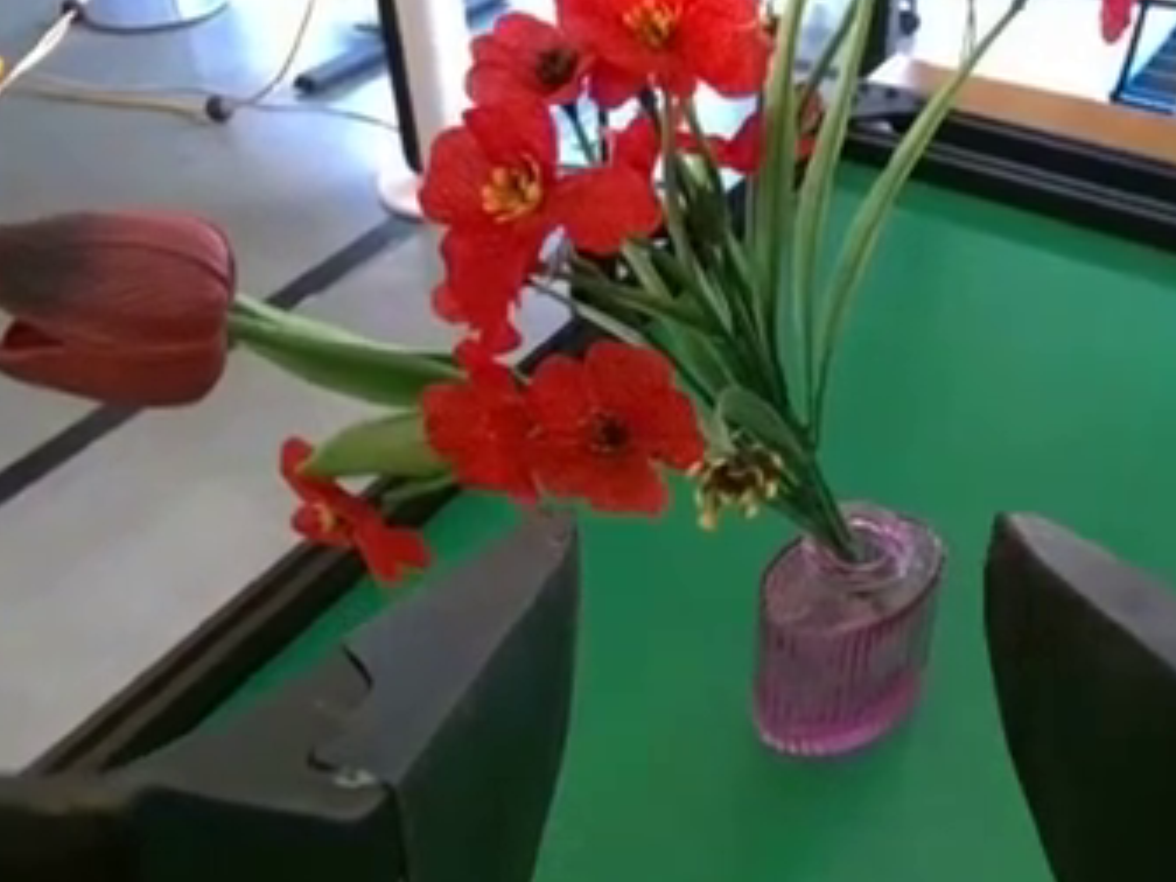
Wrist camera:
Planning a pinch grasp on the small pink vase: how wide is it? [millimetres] 57
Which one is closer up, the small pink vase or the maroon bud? maroon bud
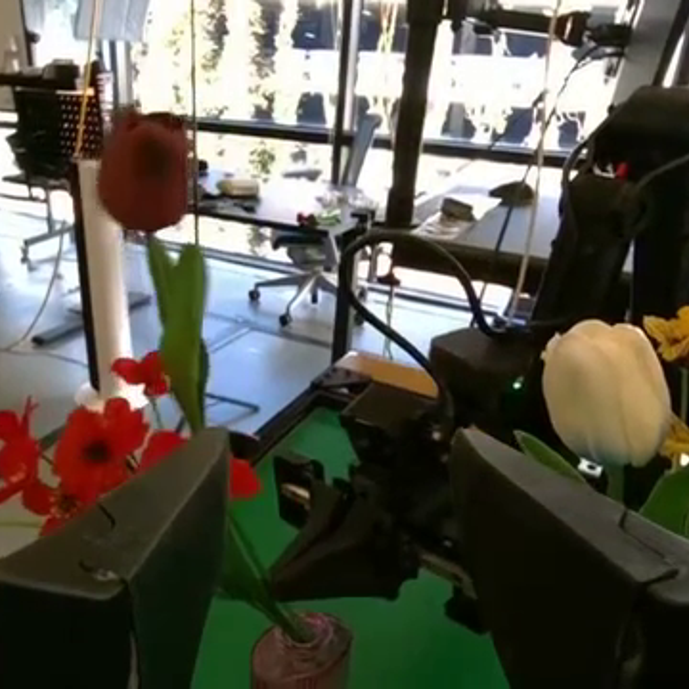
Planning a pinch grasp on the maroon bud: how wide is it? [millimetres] 34
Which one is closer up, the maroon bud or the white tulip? white tulip
